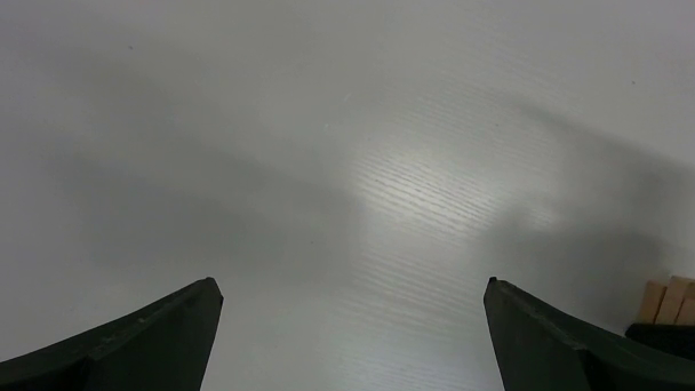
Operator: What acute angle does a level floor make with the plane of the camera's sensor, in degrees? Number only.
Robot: 8
